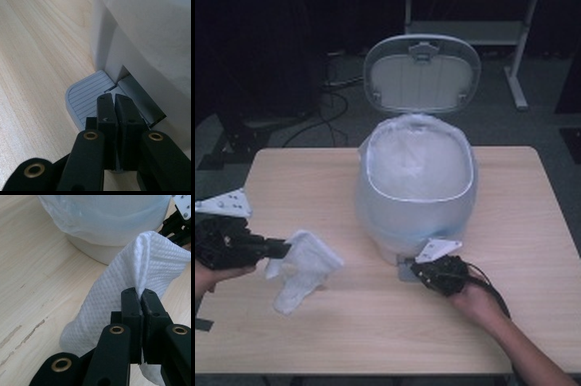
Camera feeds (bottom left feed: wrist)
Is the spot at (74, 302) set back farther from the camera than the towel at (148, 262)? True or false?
true

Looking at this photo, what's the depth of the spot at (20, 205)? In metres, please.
about 0.461 m

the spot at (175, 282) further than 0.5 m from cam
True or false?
false

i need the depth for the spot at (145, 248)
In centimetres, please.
about 11.6 cm

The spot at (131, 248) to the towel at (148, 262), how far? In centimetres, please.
about 1.6 cm

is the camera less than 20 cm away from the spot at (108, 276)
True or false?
true

